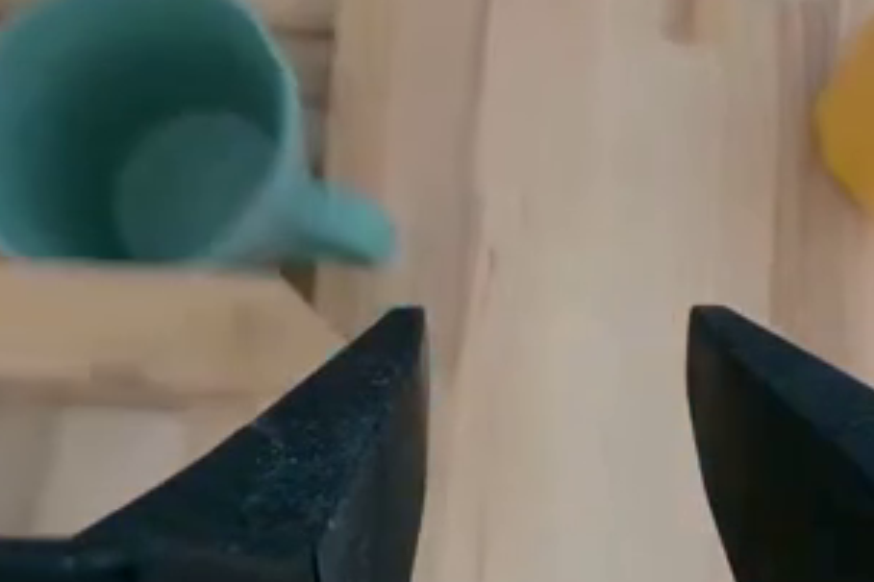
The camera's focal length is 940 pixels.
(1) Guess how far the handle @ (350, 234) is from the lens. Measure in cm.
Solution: In camera coordinates, the handle @ (350, 234) has a depth of 25cm.
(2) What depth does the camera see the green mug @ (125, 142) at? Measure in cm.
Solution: The distance between the lens and the green mug @ (125, 142) is 32cm.
